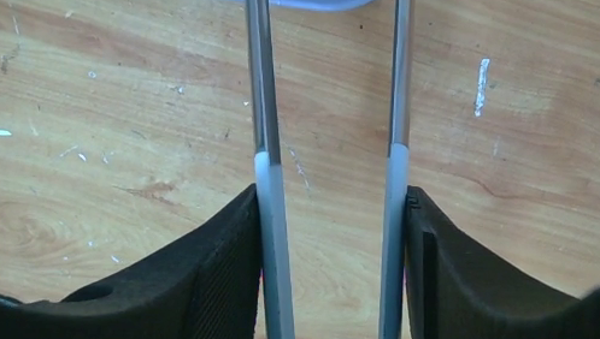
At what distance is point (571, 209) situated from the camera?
234mm

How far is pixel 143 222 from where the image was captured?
26.2 centimetres

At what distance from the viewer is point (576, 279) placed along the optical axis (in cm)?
24.6

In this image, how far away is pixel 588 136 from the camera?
220mm

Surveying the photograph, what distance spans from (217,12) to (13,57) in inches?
3.69

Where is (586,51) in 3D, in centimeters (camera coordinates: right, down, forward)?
(12.3, -5.1, 20.7)

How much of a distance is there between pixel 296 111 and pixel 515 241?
122 millimetres

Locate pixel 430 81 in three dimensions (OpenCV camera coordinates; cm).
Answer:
(5.7, -3.9, 22.0)

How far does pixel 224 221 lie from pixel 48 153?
17.2 centimetres

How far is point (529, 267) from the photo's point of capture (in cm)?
24.7

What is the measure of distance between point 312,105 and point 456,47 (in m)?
0.067

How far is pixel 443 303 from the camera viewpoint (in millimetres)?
68

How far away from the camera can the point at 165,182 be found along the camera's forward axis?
253mm

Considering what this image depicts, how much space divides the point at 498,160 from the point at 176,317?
0.634 ft

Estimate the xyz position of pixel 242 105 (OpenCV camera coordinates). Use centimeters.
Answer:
(-2.5, -2.9, 23.5)

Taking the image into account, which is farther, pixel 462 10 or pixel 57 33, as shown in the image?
pixel 57 33

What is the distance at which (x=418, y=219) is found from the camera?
113 mm

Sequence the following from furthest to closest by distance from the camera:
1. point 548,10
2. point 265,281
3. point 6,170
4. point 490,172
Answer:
point 6,170
point 490,172
point 548,10
point 265,281

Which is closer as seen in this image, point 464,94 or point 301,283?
point 464,94

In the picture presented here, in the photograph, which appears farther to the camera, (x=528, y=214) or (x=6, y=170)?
(x=6, y=170)

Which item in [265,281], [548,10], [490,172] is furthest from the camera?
[490,172]

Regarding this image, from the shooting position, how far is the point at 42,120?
249mm

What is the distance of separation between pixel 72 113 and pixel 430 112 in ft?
0.531
